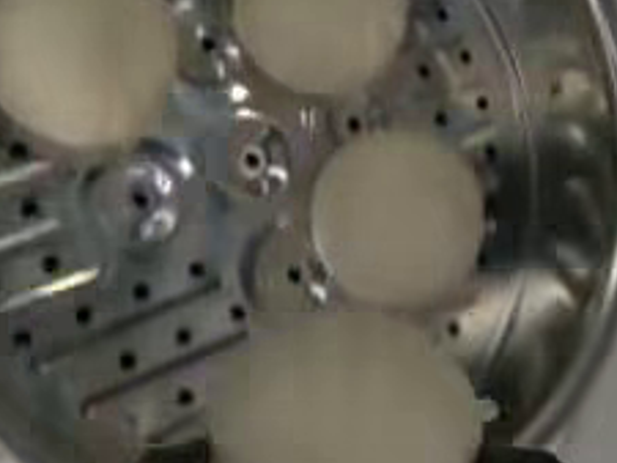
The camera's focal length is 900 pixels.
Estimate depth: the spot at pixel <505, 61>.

Depth: 42.2 cm.

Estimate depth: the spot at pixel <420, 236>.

Depth: 35.4 cm.

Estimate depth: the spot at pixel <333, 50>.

Depth: 35.9 cm.

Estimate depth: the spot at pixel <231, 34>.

Depth: 38.0 cm.

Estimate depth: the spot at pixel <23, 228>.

Depth: 34.4 cm.

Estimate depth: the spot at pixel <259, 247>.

Depth: 37.6 cm.

